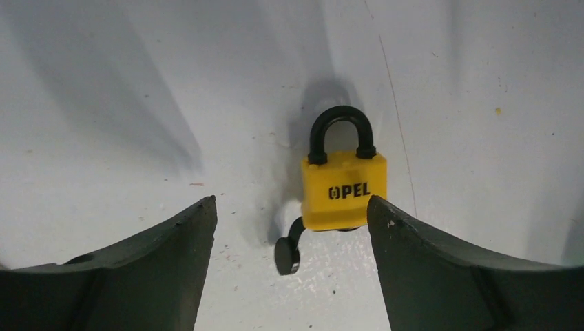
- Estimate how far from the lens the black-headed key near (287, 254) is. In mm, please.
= 173
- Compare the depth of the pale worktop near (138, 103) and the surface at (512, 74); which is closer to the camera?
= pale worktop near (138, 103)
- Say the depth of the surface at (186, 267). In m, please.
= 0.108
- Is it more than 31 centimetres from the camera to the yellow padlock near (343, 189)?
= nope
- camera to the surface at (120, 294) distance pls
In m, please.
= 0.068
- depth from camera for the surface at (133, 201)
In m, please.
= 0.156
